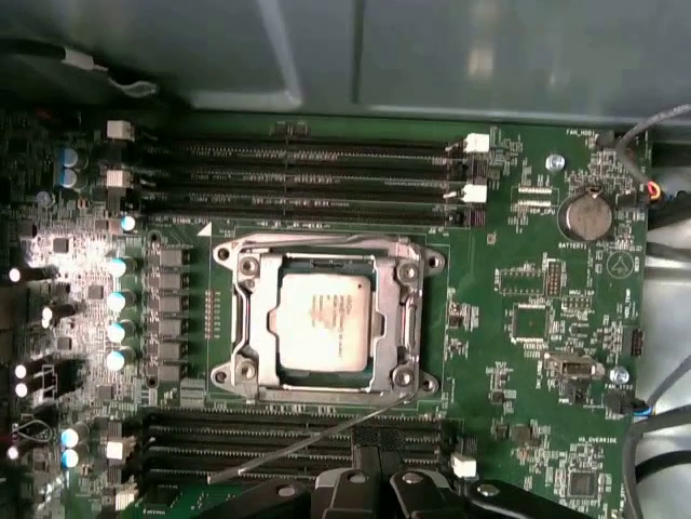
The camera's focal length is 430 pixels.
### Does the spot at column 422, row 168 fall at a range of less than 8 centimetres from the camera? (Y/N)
N

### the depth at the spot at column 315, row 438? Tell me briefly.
It's 18.8 centimetres away.

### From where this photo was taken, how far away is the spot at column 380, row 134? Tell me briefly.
Around 18.8 centimetres.

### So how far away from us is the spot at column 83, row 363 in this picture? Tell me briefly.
Maybe 19.5 centimetres.

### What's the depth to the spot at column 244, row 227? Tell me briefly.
Around 19.2 centimetres.

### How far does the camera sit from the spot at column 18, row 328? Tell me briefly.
It's roughly 19.3 centimetres from the lens.

